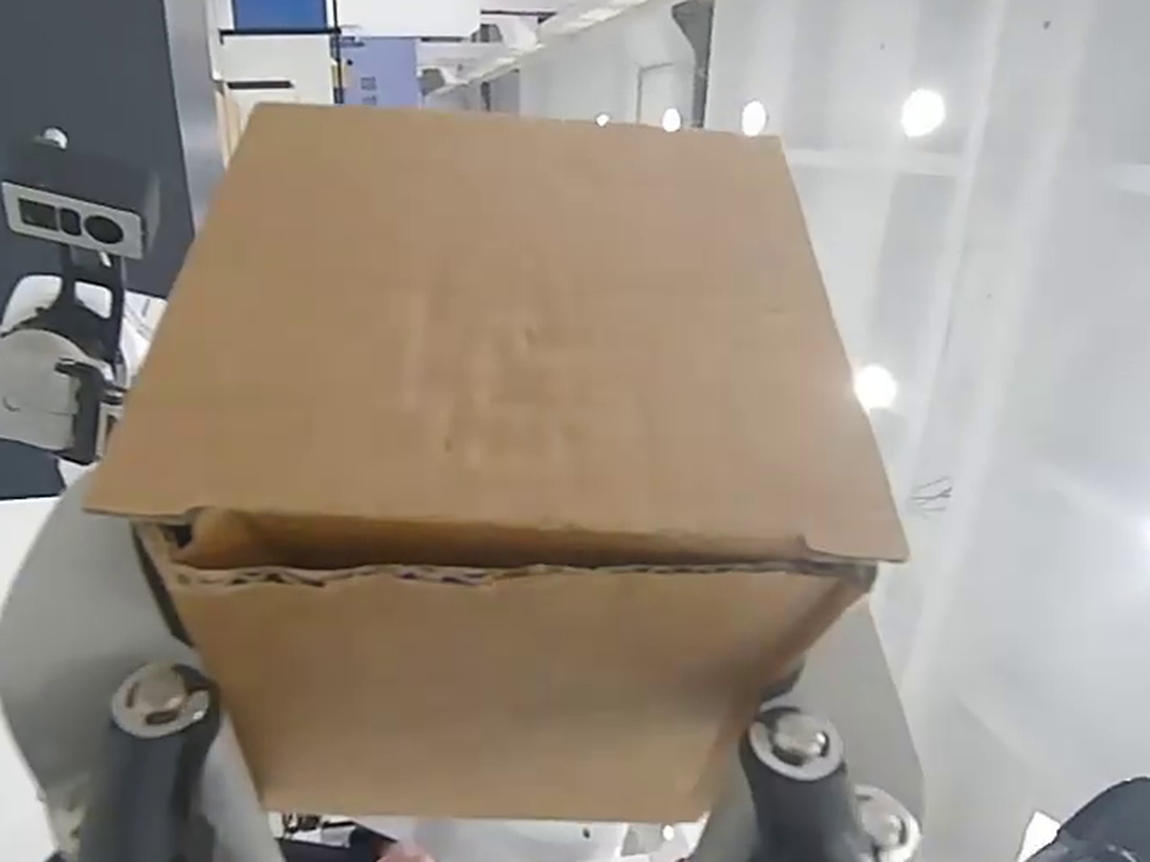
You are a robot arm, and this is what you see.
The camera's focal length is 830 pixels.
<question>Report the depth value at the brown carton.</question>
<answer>8.2 centimetres</answer>
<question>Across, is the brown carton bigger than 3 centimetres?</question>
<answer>yes</answer>
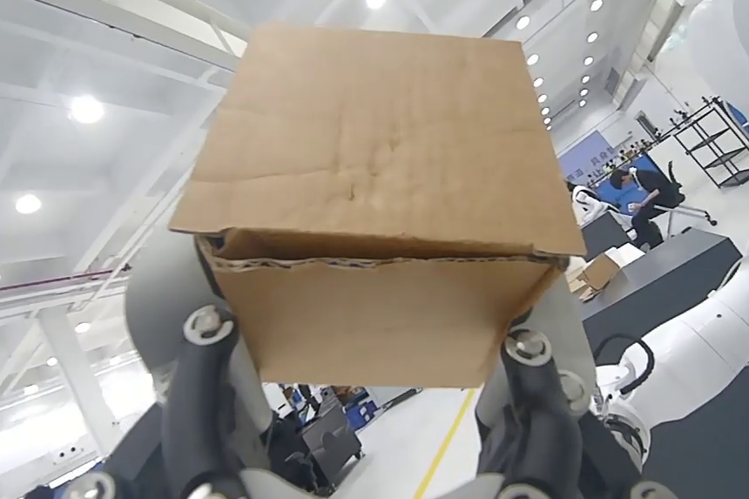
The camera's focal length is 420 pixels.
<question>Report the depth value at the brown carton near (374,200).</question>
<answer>8.4 centimetres</answer>
